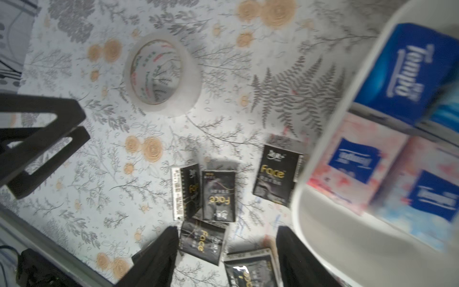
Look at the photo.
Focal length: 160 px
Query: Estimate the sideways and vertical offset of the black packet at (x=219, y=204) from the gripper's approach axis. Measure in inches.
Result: left: 0.5 in / down: 2.9 in
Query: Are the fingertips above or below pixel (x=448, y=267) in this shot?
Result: above
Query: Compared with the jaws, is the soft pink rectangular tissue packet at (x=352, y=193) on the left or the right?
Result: right
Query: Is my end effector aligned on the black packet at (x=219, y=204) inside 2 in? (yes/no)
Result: no
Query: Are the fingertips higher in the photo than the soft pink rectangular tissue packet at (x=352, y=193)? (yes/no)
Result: no
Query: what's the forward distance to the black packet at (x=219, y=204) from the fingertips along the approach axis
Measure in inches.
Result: around 3.7 in
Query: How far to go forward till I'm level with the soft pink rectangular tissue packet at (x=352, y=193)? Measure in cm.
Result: around 4.5 cm
